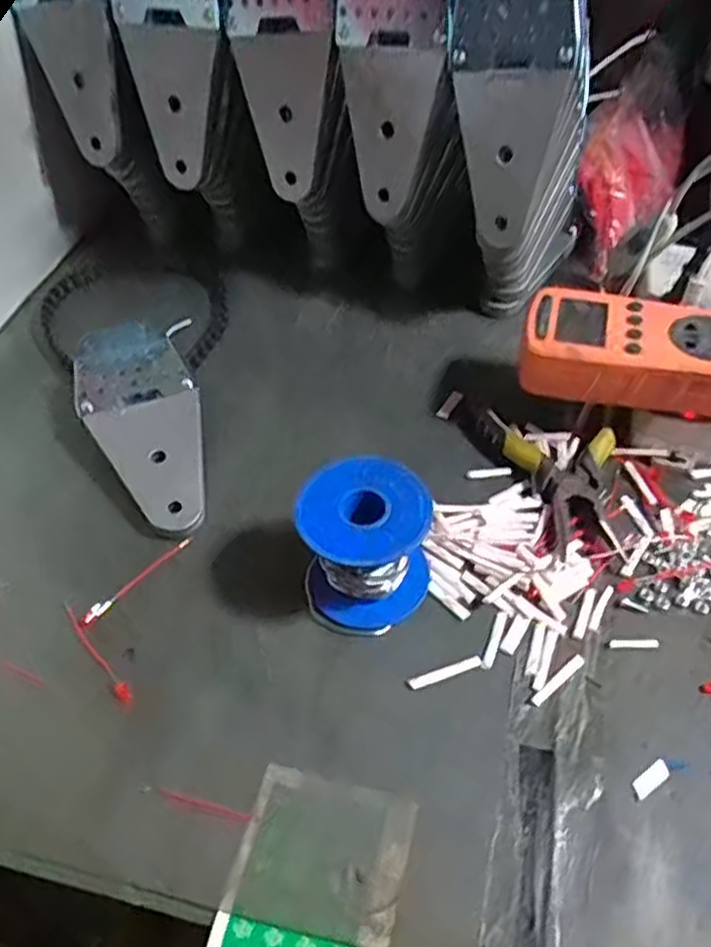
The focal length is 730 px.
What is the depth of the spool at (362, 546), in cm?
35.8
